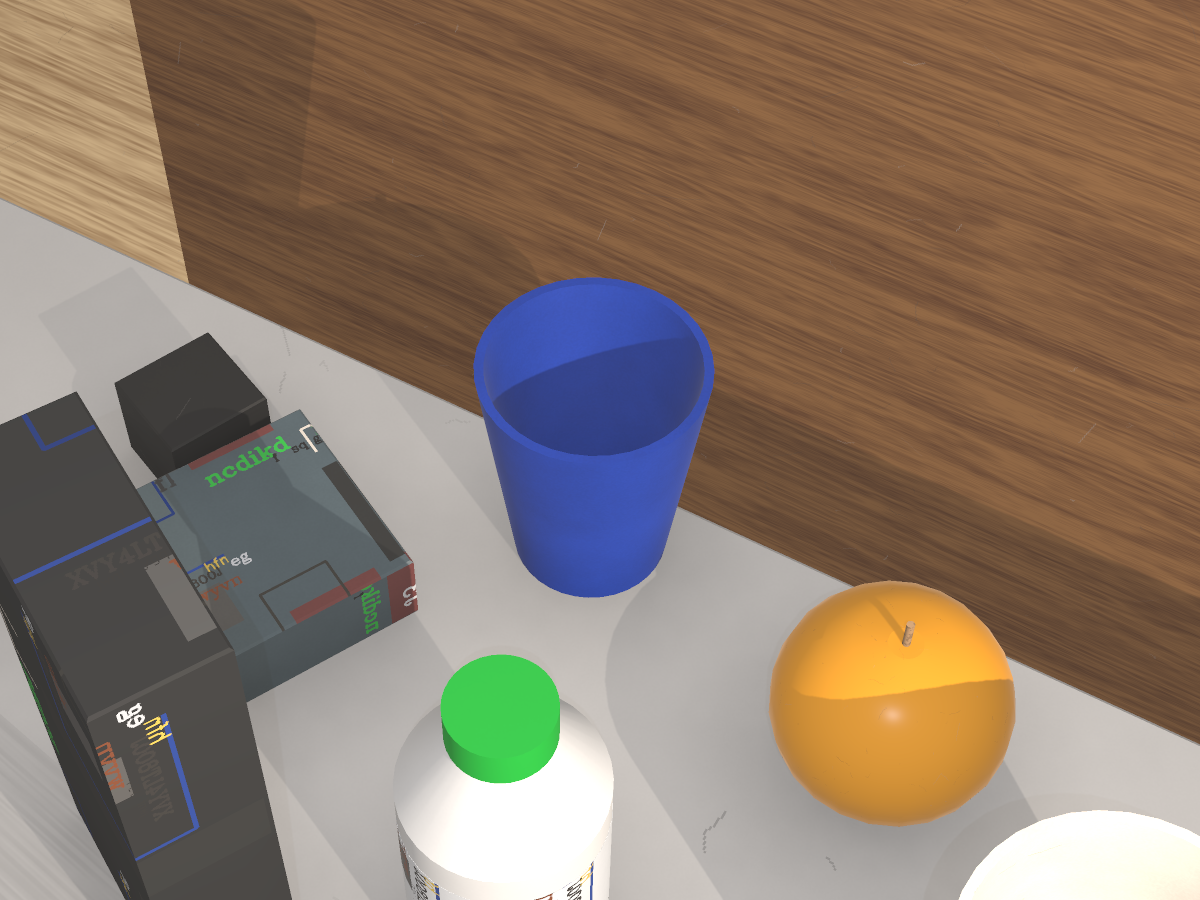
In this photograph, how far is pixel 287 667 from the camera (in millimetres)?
675

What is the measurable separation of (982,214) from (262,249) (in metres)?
0.468

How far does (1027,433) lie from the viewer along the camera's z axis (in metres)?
0.981

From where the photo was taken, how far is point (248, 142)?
1.130 meters

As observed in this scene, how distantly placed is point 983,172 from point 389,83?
12.30 inches

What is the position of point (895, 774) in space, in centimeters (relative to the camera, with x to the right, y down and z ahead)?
(8.5, 9.4, 60.8)

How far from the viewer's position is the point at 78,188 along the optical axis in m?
1.838

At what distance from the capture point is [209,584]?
0.667 m

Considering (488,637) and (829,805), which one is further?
(488,637)

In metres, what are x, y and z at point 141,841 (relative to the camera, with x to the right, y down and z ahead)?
(-0.111, 0.095, 0.510)

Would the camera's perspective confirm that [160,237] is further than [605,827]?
Yes

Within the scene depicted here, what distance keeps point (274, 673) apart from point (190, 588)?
0.641 ft

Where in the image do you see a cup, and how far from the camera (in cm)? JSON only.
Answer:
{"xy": [592, 401], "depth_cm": 70.4}

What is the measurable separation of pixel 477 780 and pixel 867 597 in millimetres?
152

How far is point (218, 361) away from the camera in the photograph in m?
0.714

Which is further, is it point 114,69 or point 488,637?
point 114,69

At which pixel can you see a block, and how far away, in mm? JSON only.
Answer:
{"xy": [189, 405], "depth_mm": 702}

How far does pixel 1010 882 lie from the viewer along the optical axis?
0.552 metres

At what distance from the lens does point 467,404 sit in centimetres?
120.8
